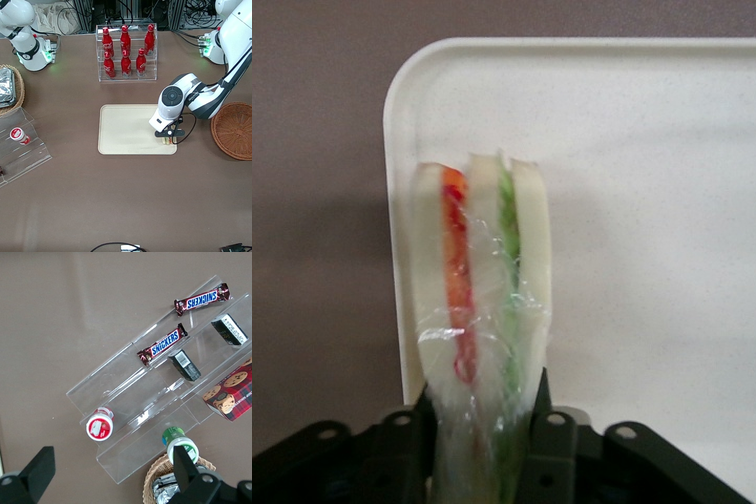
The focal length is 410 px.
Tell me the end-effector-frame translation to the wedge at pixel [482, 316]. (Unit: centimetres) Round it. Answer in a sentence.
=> In gripper coordinates, the offset from the fingertips to the wedge at pixel [482, 316] is 0 centimeters left, 4 centimeters up and 3 centimeters back.
